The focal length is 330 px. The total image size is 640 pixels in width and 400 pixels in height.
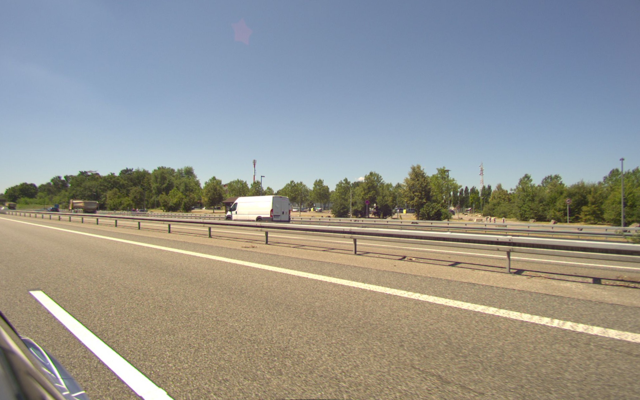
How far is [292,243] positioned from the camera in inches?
510

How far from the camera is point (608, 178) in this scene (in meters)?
76.8

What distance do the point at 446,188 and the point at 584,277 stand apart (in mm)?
47723

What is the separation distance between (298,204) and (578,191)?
3479cm

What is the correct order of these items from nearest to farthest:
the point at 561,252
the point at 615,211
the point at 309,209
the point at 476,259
1. the point at 561,252
2. the point at 476,259
3. the point at 309,209
4. the point at 615,211

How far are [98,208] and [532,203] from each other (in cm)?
7639

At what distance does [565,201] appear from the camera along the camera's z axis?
39138 mm

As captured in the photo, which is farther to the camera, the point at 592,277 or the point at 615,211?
the point at 615,211

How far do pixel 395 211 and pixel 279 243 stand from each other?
131 feet

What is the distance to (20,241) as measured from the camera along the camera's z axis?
46.8 ft

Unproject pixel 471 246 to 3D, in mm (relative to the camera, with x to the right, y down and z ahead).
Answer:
(3399, 1004, 7216)

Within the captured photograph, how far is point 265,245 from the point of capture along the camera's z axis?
1211cm

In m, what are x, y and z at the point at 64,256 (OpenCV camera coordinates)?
(-7.26, 1.62, 9.64)

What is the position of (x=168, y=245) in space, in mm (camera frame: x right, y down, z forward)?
(-5199, 1623, 11820)

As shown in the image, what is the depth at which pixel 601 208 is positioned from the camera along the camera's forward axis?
3645 centimetres

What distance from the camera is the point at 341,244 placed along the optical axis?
41.2 ft

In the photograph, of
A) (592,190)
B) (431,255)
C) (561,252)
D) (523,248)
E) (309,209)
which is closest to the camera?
(561,252)

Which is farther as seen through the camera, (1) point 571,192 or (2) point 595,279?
(1) point 571,192

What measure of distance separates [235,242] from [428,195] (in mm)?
37850

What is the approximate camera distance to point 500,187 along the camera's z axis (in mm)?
79356

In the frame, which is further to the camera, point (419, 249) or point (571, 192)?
point (571, 192)

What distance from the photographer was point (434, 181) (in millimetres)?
52194

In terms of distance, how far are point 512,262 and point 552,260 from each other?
172 centimetres
